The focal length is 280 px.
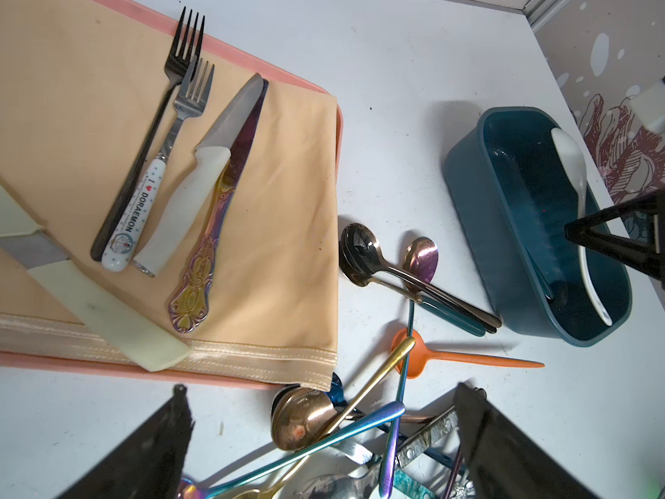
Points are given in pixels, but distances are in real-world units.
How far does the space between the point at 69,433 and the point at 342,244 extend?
0.713 ft

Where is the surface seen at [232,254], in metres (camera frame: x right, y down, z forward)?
(-0.080, 0.003, 0.223)

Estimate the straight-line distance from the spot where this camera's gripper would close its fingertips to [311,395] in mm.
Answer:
122

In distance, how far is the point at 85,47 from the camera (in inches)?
8.36

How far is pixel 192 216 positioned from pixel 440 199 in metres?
0.27

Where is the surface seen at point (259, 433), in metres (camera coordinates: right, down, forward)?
(-0.054, 0.126, 0.207)

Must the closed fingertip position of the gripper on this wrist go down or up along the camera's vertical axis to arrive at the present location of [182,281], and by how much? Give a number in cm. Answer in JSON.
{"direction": "up", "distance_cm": 2.7}

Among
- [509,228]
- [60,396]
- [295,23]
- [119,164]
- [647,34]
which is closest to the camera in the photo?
[60,396]

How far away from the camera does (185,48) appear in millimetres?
241

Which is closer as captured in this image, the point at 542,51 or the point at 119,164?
the point at 119,164

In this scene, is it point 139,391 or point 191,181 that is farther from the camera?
point 191,181

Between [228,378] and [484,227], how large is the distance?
28.2 centimetres

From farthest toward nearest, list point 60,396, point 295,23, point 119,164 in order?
1. point 295,23
2. point 119,164
3. point 60,396

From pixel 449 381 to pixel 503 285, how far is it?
111 mm

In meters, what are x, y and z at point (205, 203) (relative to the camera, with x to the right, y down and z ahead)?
(-0.101, -0.034, 0.219)

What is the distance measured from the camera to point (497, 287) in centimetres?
31.3

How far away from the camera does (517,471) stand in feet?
0.22

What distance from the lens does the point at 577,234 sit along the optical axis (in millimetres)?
257

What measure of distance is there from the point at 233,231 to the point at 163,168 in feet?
0.22

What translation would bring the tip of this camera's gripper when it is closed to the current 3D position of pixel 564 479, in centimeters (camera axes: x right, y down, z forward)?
(5.1, -0.4, -3.6)

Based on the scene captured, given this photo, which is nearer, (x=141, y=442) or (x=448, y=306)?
(x=141, y=442)

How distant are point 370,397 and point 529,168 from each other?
1.147ft

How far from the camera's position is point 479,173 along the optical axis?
0.29 m

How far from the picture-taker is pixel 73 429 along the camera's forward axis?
16.7 cm

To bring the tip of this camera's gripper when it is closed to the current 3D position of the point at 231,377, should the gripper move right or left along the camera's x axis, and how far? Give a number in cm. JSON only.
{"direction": "left", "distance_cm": 7.0}

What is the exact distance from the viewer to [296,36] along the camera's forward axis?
0.31m

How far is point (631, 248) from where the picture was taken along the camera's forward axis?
0.698 feet
